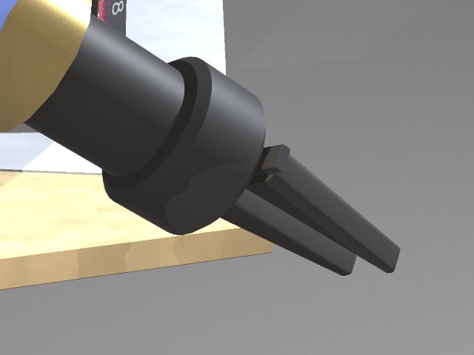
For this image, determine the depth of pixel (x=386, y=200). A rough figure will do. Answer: 2.2 m
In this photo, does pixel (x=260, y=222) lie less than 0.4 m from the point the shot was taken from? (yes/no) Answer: no
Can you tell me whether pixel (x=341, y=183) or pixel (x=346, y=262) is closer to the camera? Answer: pixel (x=346, y=262)
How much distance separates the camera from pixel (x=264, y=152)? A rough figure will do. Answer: 0.6 m
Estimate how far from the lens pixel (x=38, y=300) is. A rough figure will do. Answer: 1.9 m
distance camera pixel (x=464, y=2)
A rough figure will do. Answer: 3.0 m
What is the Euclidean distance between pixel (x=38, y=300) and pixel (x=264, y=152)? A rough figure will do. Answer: 1.3 m
